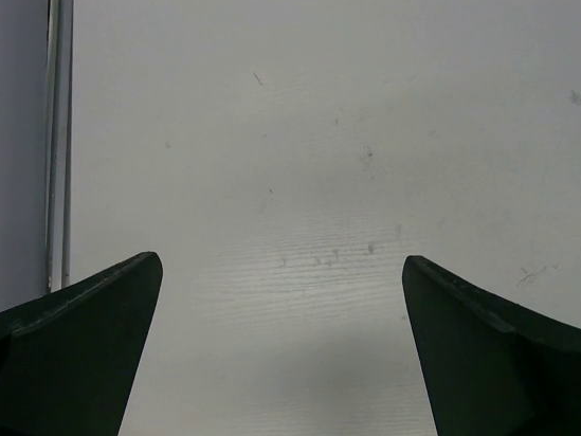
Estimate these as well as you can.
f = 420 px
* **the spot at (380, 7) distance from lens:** 40 centimeters
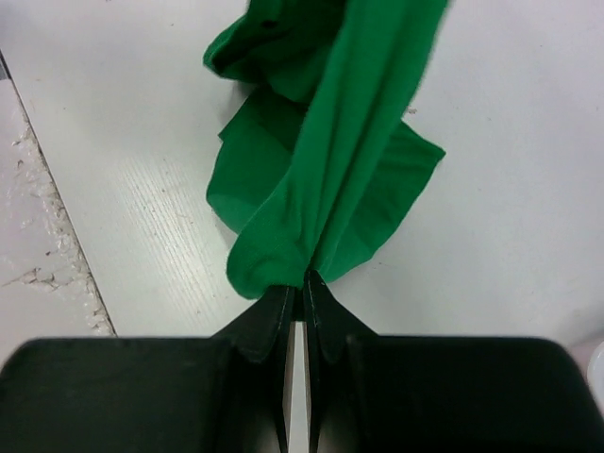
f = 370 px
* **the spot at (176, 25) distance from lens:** 43 centimeters
